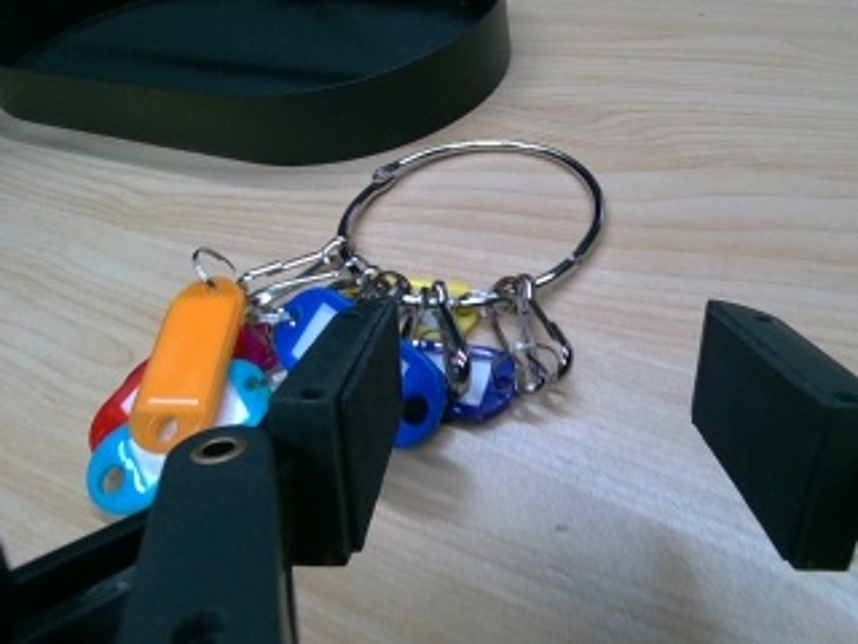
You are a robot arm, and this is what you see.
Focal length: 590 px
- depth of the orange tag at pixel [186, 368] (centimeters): 14
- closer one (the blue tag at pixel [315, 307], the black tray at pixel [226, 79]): blue tag
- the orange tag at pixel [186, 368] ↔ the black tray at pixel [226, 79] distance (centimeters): 20
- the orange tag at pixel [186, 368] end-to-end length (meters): 0.05
